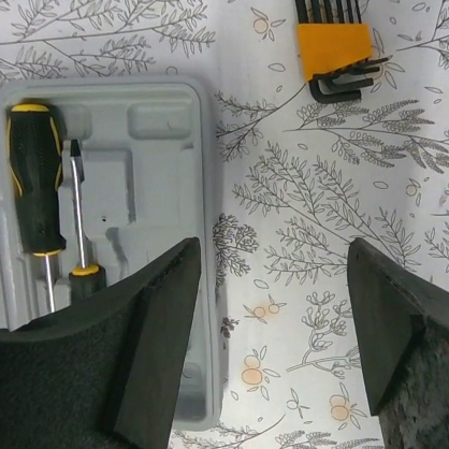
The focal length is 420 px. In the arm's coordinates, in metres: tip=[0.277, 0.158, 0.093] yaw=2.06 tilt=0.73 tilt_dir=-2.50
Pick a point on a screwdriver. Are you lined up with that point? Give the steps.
Screwdriver: pixel (32, 134)
Spot straight below the gripper: (296, 205)
Gap right in the image ≈ -0.138 m
Gap up in the image ≈ 0.041 m
Image right, in the arm's axes = (cos(yaw), sin(yaw)) = (cos(2.06), sin(2.06)) = (-0.470, 0.883)
Image up, in the arm's axes = (-sin(yaw), cos(yaw)) = (-0.883, -0.470)
Move = gap right × image right + gap up × image up = -0.138 × (-0.470, 0.883) + 0.041 × (-0.883, -0.470) = (0.029, -0.141) m
New position = tip + move = (0.277, 0.158) + (0.029, -0.141) = (0.306, 0.017) m
Distance to move = √(0.029² + (-0.141)²) = 0.144 m
Lined up (within 0.02 m)? 0.144 ≥ 0.02, so no
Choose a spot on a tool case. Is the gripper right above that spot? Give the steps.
Tool case: pixel (143, 129)
Spot straight below the gripper: (296, 205)
Gap right in the image ≈ -0.083 m
Gap up in the image ≈ 0.043 m
Image right, in the arm's axes = (cos(yaw), sin(yaw)) = (cos(2.06), sin(2.06)) = (-0.470, 0.883)
Image up, in the arm's axes = (-sin(yaw), cos(yaw)) = (-0.883, -0.470)
Move = gap right × image right + gap up × image up = -0.083 × (-0.470, 0.883) + 0.043 × (-0.883, -0.470) = (0.001, -0.093) m
New position = tip + move = (0.277, 0.158) + (0.001, -0.093) = (0.278, 0.065) m
Distance to move = √(0.001² + (-0.093)²) = 0.093 m
Lined up (within 0.02 m)? 0.093 ≥ 0.02, so no
